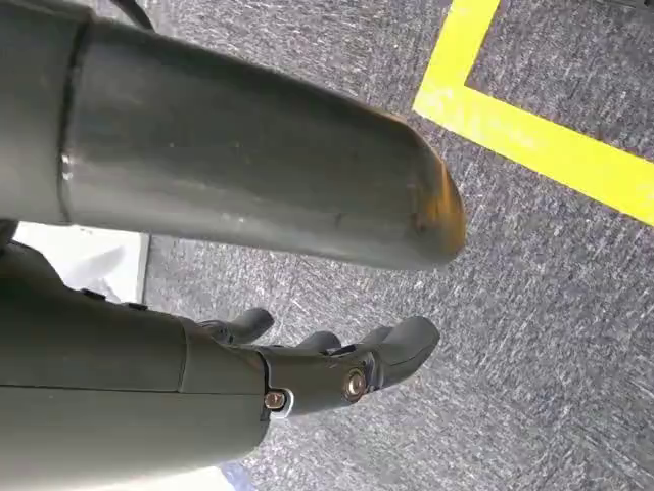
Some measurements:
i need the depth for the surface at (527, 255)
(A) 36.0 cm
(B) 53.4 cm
B
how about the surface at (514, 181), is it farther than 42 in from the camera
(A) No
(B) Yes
A
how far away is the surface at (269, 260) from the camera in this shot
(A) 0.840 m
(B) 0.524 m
A
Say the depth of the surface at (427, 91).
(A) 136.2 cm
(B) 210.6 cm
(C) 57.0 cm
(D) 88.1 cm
C
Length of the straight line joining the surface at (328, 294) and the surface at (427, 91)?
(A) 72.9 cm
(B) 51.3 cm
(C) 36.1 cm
C
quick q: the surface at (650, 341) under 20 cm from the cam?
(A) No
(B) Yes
A
